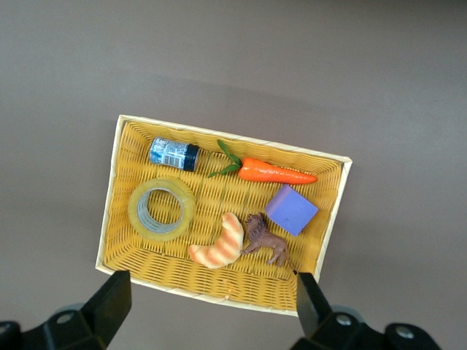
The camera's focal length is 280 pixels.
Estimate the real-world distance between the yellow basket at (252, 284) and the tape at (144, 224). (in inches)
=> It comes to 8.9 in.
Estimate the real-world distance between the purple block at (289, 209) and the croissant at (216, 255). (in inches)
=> It comes to 6.3 in.
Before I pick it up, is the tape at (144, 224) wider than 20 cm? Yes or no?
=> No
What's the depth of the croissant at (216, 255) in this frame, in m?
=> Depth: 0.515 m.
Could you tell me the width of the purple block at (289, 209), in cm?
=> It measures about 7.6 cm.
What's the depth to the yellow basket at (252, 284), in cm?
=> The depth is 52.8 cm.
